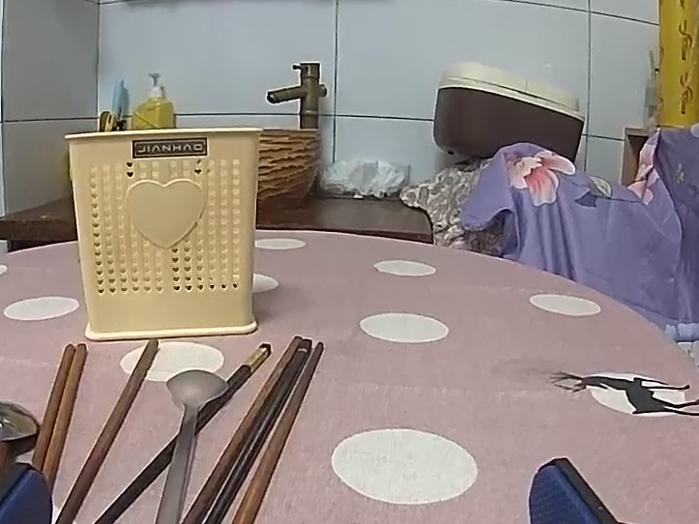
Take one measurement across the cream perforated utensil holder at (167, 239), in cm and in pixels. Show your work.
Real span ≈ 13.0 cm
Edges: (79, 237), (255, 230)
Apparent span = sqrt((255 - 79)^2 + (237 - 230)^2) = 176 px
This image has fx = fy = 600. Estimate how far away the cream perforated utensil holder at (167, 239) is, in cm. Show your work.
Distance from the camera = focal length * real span / apparent span = 600 * 13.0 / 176 = 44.3 cm
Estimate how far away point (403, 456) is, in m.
0.28
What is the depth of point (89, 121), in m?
1.34
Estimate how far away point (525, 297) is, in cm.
55.2
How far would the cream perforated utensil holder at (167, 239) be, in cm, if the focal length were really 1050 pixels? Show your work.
Distance from the camera = focal length * real span / apparent span = 1050 * 13.0 / 176 = 77.6 cm
